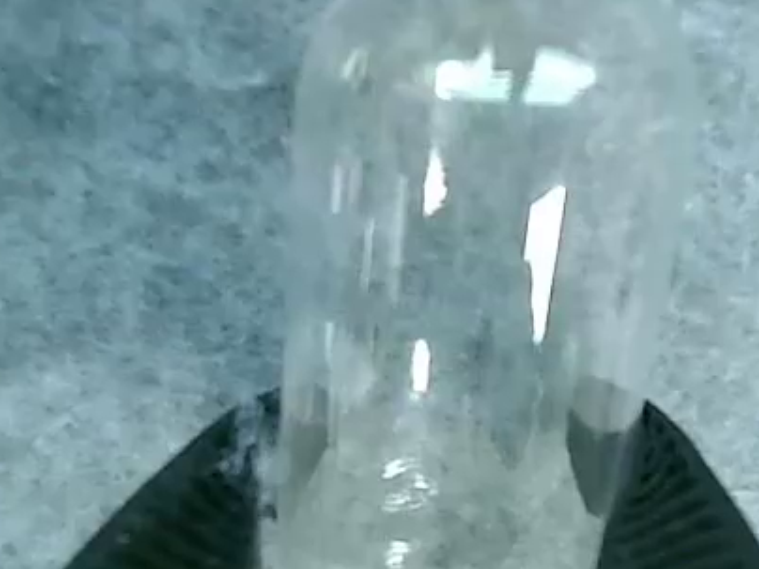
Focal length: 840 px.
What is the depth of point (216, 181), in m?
0.112
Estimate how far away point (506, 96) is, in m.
0.100
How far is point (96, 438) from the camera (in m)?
0.127
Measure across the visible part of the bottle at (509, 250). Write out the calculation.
Real size ≈ 5.0 cm
Endpoints: (294, 235), (669, 262)
Size in pixels = √((669 - 294)² + (262 - 235)²) = 376 px
